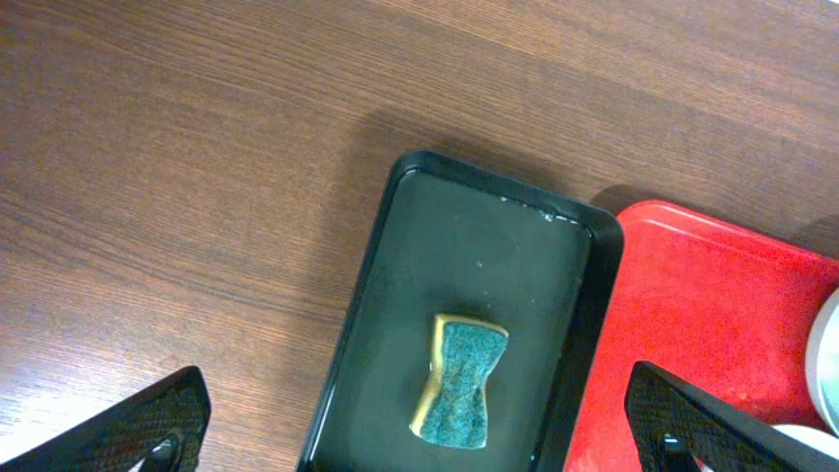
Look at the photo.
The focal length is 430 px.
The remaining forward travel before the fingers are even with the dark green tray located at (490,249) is 240 mm.
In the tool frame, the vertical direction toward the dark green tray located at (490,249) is down.
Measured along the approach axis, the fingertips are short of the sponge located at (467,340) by 180 mm.
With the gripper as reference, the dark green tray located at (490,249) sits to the right.
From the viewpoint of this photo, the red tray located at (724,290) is 376 mm away.
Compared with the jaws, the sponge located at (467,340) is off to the right.
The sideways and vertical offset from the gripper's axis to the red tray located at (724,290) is 271 mm to the right and 136 mm down.
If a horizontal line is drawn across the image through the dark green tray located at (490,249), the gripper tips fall below it.
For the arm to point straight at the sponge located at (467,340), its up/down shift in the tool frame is 136 mm down.
